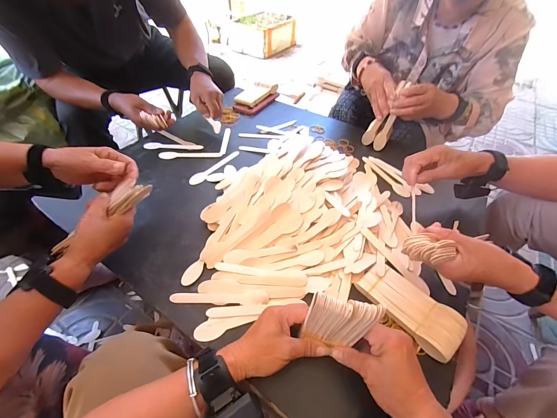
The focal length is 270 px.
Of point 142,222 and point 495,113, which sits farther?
point 495,113

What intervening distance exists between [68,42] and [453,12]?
958 millimetres

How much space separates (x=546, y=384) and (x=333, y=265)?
0.406 meters

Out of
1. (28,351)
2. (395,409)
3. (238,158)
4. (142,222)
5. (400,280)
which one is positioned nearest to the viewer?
(395,409)

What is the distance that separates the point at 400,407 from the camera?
0.919 feet

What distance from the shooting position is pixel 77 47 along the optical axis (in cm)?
67.8

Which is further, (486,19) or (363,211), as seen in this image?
(486,19)

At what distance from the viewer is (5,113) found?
2.167ft

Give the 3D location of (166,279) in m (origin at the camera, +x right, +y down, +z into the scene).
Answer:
(-0.186, 0.118, 0.448)

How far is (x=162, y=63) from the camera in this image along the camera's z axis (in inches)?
38.73

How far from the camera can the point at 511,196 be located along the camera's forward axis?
2.132ft

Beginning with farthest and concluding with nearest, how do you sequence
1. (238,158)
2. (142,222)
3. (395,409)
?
1. (238,158)
2. (142,222)
3. (395,409)

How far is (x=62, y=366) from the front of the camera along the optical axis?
0.385m

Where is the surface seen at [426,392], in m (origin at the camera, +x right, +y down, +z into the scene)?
(0.159, 0.196, 0.289)

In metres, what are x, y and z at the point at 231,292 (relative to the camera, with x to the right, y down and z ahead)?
(-0.076, 0.134, 0.432)

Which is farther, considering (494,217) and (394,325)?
(494,217)

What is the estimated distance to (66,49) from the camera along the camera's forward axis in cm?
66.3

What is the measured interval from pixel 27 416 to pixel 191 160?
51.9cm

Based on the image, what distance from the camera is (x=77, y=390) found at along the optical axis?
328 mm

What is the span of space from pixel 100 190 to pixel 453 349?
0.594 metres

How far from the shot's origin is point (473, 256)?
0.366 meters

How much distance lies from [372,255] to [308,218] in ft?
0.439

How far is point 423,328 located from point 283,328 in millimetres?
217
